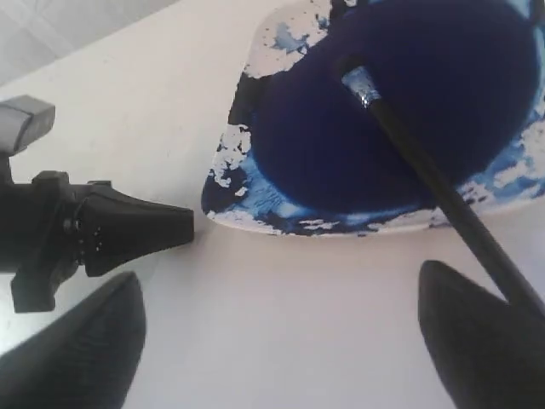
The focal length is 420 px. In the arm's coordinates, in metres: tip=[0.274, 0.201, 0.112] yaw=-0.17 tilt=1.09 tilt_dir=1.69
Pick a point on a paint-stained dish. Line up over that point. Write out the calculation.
Paint-stained dish: at (303, 166)
Going straight down, the gripper lands at: (382, 392)
Error right in the image ≈ -0.030 m
Error up in the image ≈ 0.147 m
Image right, in the arm's axes = (cos(yaw), sin(yaw)) = (cos(-0.17), sin(-0.17)) = (0.986, -0.169)
Image up, in the arm's axes = (-sin(yaw), cos(yaw)) = (0.169, 0.986)
Move = error right × image right + error up × image up = -0.030 × (0.986, -0.169) + 0.147 × (0.169, 0.986) = (-0.005, 0.150) m
Goal = tip + move = (0.274, 0.201) + (-0.005, 0.150) = (0.269, 0.351) m
Distance to move = √((-0.005)² + 0.150²) = 0.150 m
Already lined up (within 0.02 m)? 0.150 ≥ 0.02, so no
